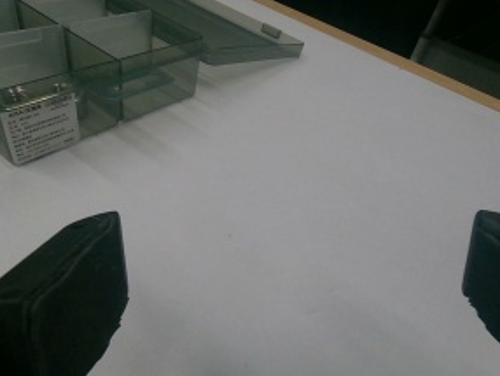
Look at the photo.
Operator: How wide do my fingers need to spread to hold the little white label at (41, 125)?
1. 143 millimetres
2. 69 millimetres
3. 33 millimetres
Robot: 3
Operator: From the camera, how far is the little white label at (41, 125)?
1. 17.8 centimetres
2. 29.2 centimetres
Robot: 1
